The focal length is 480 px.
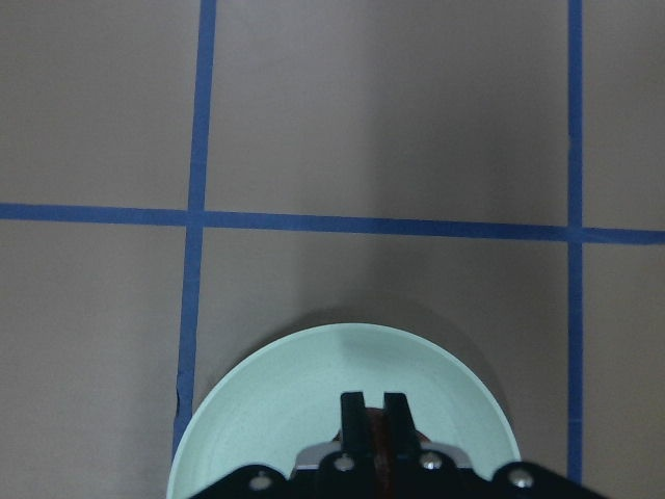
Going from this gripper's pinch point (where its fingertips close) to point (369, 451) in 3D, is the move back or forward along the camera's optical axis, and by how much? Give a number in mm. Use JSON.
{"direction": "back", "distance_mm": 39}

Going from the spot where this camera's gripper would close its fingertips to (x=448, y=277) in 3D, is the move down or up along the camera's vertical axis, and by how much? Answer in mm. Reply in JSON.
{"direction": "up", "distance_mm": 41}

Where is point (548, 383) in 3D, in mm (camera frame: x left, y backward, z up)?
(-132, -300, -84)

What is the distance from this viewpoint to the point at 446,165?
304mm

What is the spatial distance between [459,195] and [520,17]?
126 mm

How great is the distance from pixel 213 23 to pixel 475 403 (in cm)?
27.9

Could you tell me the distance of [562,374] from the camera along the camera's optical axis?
0.30 metres

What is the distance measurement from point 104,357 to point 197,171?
0.12m

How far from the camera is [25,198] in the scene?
28.5 centimetres

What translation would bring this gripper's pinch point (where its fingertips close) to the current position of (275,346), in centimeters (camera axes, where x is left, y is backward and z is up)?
(4.5, -10.3, 0.5)

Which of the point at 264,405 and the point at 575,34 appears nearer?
the point at 264,405

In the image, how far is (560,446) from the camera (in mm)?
298

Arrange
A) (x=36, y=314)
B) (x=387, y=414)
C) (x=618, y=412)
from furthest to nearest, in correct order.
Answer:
(x=618, y=412) > (x=36, y=314) > (x=387, y=414)

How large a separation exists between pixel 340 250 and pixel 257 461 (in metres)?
0.14

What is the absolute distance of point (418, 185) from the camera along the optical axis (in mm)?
302

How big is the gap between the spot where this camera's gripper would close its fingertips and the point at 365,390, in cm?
13.0

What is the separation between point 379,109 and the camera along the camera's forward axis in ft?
0.99

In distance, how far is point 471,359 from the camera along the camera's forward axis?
0.30 m

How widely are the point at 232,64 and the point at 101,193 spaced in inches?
4.40

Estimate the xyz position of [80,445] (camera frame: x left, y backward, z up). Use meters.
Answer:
(0.149, -0.278, -0.114)

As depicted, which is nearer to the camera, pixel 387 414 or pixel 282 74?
pixel 387 414

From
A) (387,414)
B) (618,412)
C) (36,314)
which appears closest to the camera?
(387,414)

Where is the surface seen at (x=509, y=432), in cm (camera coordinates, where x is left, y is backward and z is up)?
(-9.7, -27.1, -10.4)

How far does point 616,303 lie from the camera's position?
1.007ft

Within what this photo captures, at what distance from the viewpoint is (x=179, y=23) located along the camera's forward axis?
297 mm

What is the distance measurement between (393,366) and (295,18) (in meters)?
0.22
